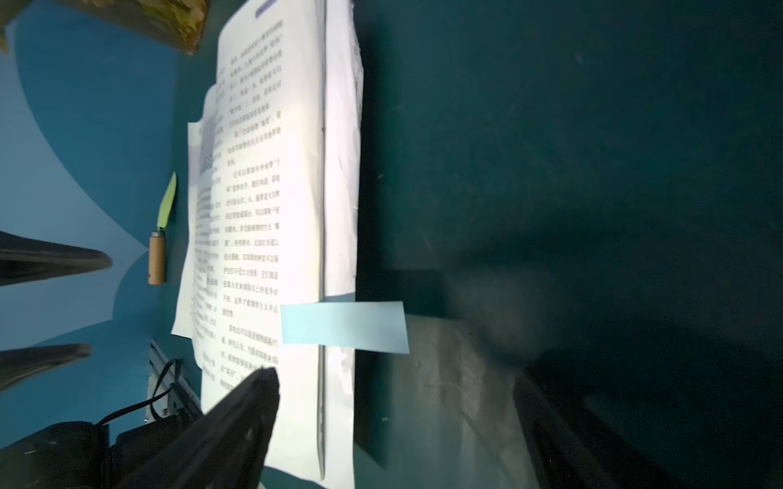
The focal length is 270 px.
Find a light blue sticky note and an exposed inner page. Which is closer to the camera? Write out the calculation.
Light blue sticky note: at (355, 324), depth ≈ 11.6 cm
Exposed inner page: at (259, 233), depth ≈ 16.9 cm
Depths: 11.6 < 16.9
Closer: light blue sticky note
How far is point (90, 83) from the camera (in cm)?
49.4
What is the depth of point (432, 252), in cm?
12.7
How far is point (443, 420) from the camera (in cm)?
11.8
